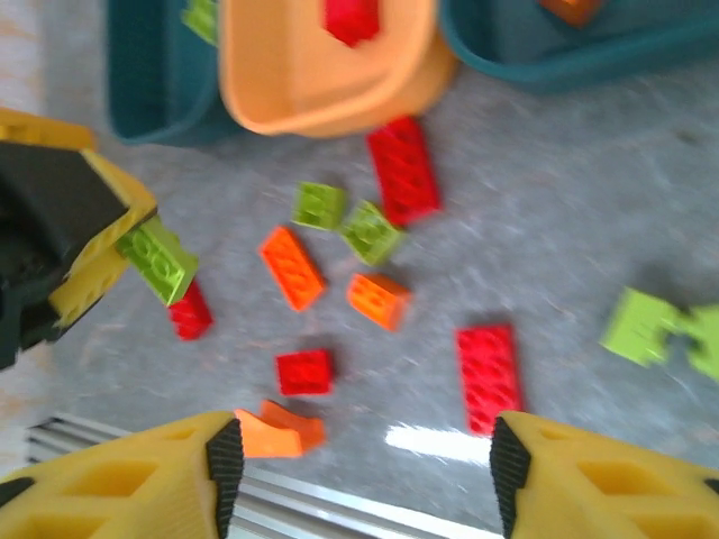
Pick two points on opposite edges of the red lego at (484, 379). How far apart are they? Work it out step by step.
Physical span ≈ 3.3 cm
Edges: (463, 383), (520, 375)
Apparent span = √((520 - 463)² + (383 - 375)²) = 58 px
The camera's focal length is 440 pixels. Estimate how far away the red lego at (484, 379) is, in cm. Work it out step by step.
Depth = focal length · physical span / apparent span = 440 · 3.3 / 58 = 25.0 cm
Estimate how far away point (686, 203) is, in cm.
22.0
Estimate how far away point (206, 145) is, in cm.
42.3
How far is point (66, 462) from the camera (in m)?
0.067
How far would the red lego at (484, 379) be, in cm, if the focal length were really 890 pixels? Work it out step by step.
Depth = focal length · physical span / apparent span = 890 · 3.3 / 58 = 50.6 cm
